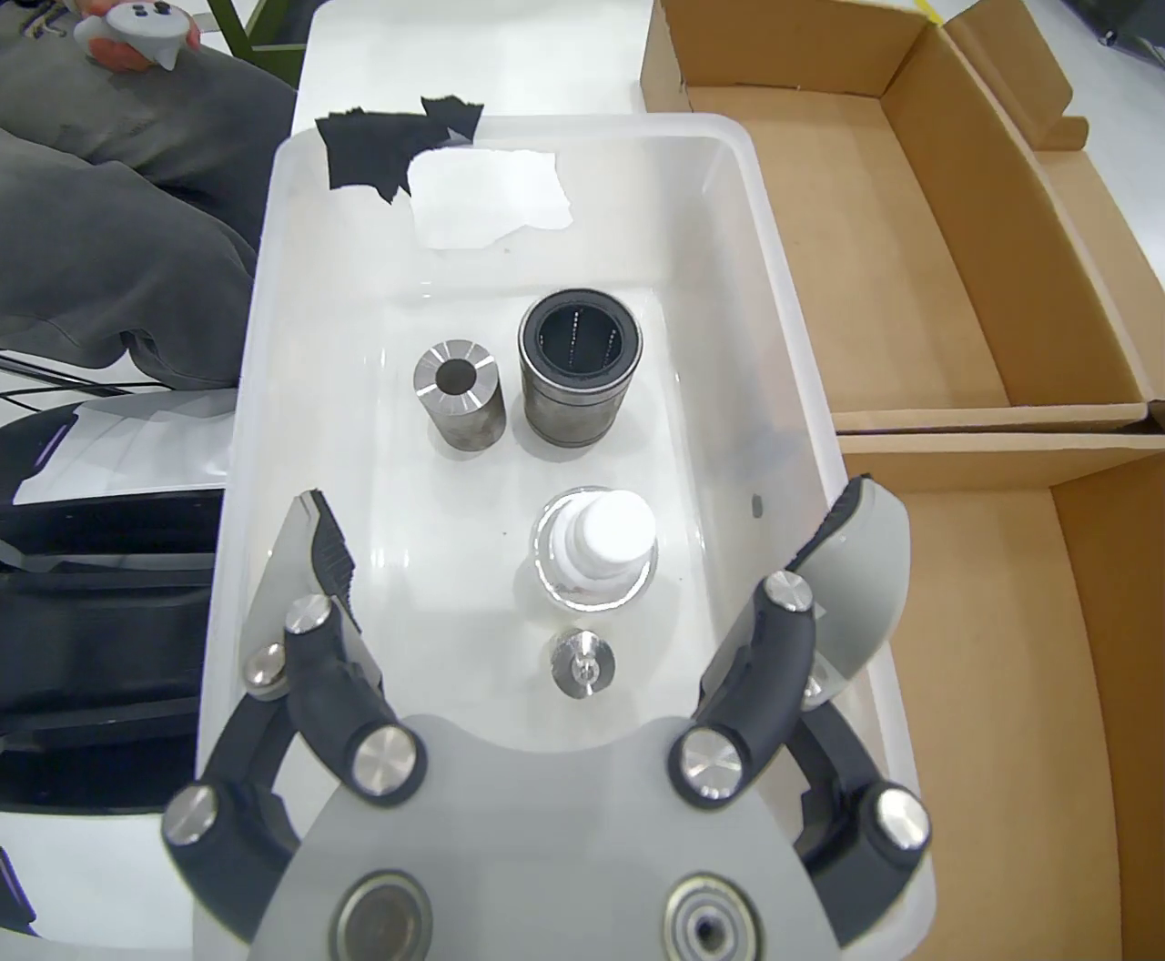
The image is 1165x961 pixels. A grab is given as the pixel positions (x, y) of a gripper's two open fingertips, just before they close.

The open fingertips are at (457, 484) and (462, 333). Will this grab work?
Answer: Yes

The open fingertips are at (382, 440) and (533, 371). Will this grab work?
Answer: No

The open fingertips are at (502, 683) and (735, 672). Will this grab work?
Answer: No

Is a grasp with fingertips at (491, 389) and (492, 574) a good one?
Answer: No

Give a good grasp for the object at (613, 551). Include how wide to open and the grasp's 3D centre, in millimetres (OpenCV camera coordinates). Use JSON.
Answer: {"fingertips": [[532, 565], [662, 531]], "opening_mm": 46, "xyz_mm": [10, 30, 150]}

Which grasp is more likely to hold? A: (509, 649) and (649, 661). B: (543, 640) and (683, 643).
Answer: A

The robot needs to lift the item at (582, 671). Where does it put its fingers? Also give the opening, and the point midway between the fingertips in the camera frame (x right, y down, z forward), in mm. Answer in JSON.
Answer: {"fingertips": [[533, 656], [624, 654]], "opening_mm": 40, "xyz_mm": [5, 85, 190]}

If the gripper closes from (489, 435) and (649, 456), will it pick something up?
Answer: No

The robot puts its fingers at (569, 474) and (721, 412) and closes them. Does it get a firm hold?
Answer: No

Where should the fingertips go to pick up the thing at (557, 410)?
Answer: [[500, 364], [653, 380]]

